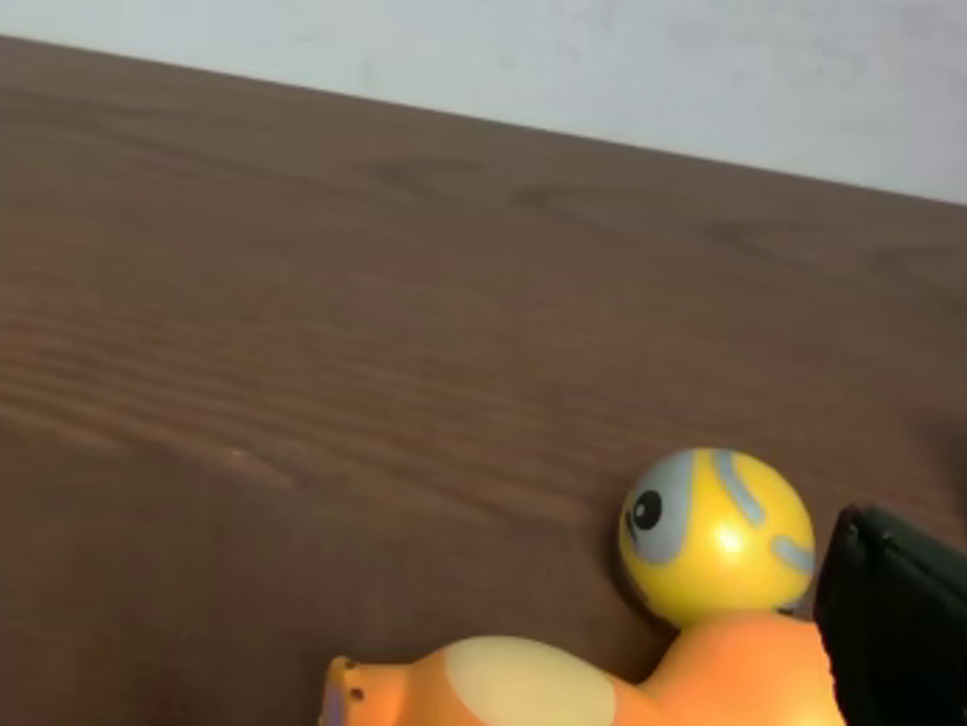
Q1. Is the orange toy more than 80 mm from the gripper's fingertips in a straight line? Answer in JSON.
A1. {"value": true}

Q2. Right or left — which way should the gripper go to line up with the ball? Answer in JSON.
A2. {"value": "right"}

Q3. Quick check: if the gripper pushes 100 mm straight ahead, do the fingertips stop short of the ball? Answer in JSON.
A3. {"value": true}

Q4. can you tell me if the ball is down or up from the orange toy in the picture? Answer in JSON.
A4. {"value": "up"}

